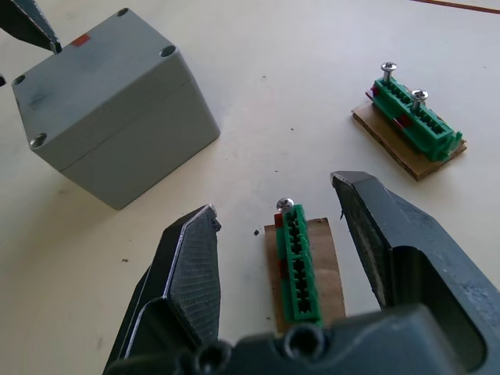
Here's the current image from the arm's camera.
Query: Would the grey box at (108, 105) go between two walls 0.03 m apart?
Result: no
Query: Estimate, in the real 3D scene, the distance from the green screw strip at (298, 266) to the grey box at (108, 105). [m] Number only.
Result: 0.106
